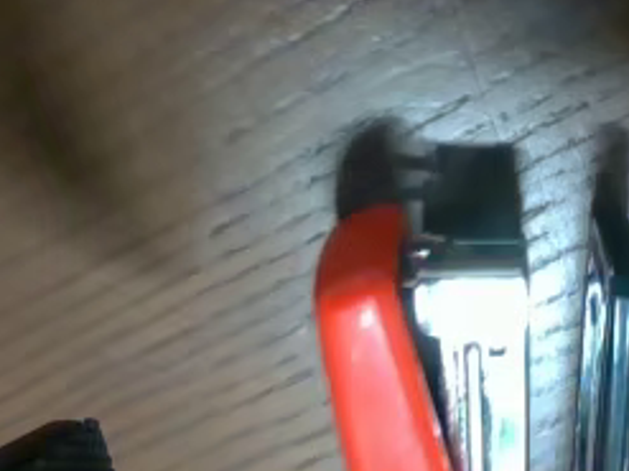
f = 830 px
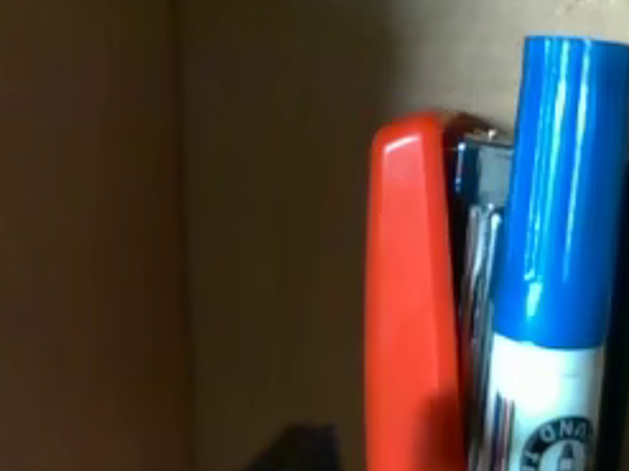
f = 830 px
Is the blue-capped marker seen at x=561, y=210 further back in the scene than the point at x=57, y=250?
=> No.
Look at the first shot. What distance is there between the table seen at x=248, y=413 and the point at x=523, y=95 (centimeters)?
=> 6.8 centimeters.
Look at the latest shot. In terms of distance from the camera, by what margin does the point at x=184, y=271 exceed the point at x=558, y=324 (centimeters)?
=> 5.2 centimeters.
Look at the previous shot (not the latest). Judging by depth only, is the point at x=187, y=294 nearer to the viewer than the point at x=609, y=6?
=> No.
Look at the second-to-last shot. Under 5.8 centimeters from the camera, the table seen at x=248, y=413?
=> No.
